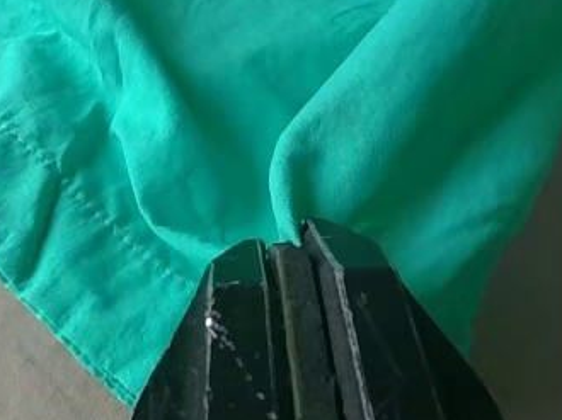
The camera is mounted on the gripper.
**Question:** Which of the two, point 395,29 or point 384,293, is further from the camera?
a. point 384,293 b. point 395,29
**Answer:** b. point 395,29

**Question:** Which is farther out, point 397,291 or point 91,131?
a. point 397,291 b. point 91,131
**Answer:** b. point 91,131

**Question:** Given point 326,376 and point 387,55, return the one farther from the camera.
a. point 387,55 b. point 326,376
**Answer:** a. point 387,55

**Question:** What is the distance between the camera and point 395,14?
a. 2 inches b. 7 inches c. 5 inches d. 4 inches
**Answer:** c. 5 inches

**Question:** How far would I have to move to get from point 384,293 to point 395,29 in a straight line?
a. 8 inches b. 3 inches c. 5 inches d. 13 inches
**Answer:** b. 3 inches

